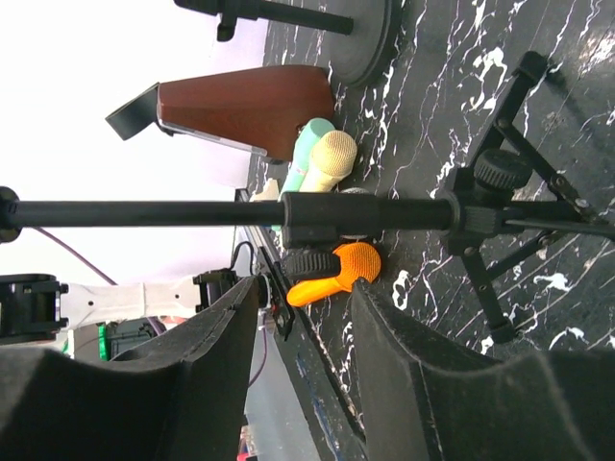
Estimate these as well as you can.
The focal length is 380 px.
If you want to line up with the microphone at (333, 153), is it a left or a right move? Right
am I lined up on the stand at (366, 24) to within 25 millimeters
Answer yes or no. No
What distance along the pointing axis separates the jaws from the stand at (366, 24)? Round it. 30 centimeters
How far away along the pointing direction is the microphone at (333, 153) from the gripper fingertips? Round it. 24 centimeters
